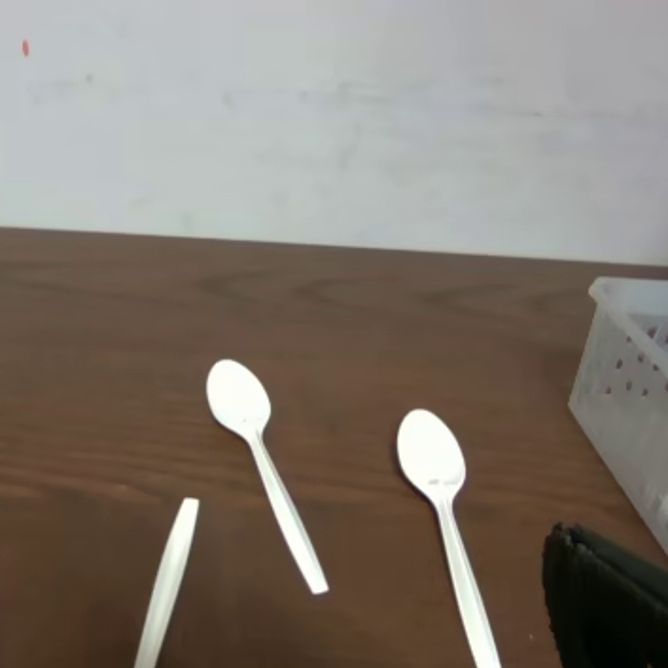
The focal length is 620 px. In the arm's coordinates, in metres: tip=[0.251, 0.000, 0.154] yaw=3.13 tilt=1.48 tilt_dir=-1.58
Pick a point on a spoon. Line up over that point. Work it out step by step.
Spoon: at (428, 451)
Where the gripper would land: below the picture
Gap right in the picture ~ 0.114 m
Gap up in the picture ~ 0.207 m
Picture right, in the arm's axes = (cos(yaw), sin(yaw)) = (cos(3.13), sin(3.13)) = (-1.000, 0.012)
Picture up, in the arm's axes = (-sin(yaw), cos(yaw)) = (-0.012, -1.000)
Move = gap right * picture right + gap up * picture up = 0.114 * (-1.000, 0.012) + 0.207 * (-0.012, -1.000) = (-0.116, -0.206) m
Goal = tip + move = (0.251, 0.000) + (-0.116, -0.206) = (0.135, -0.206) m
Length of the move = sqrt((-0.116)**2 + (-0.206)**2) = 0.236 m
Lined up to begin with (within 0.02 m)? 0.236 >= 0.02, so no
